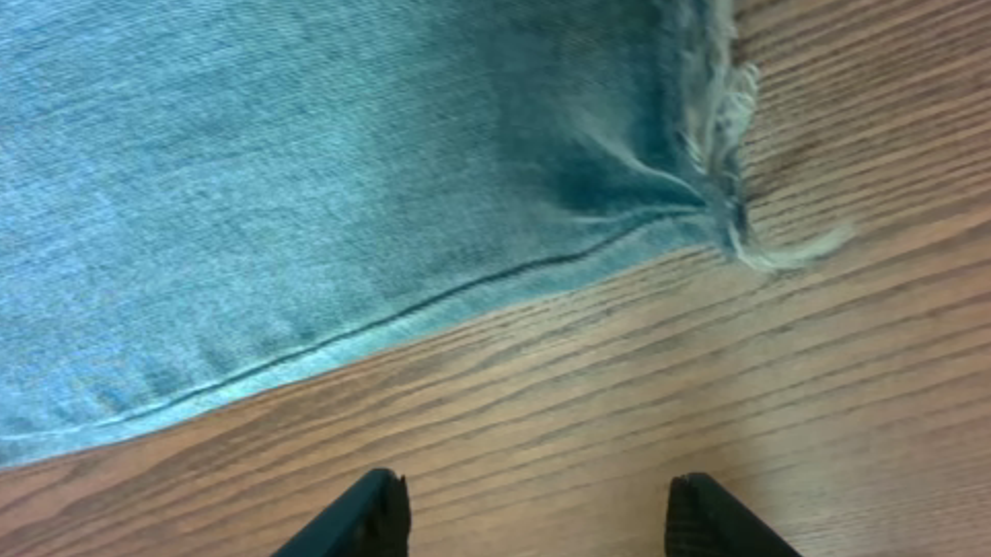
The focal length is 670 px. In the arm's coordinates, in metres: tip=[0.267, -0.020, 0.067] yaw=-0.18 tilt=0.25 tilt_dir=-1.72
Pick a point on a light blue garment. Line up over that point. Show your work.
Light blue garment: at (282, 124)
Spot straight below the gripper: (534, 212)
Error right in the image ≈ -0.054 m
Error up in the image ≈ 0.021 m
Image right, in the arm's axes = (cos(yaw), sin(yaw)) = (cos(-0.18), sin(-0.18)) = (0.984, -0.179)
Image up, in the arm's axes = (-sin(yaw), cos(yaw)) = (0.179, 0.984)
Move = error right × image right + error up × image up = -0.054 × (0.984, -0.179) + 0.021 × (0.179, 0.984) = (-0.049, 0.030) m
Target = tip + move = (0.267, -0.020) + (-0.049, 0.030) = (0.218, 0.010) m
Length of the move = √((-0.049)² + 0.030²) = 0.057 m
Lined up before the move (within 0.02 m)? 0.057 ≥ 0.02, so no
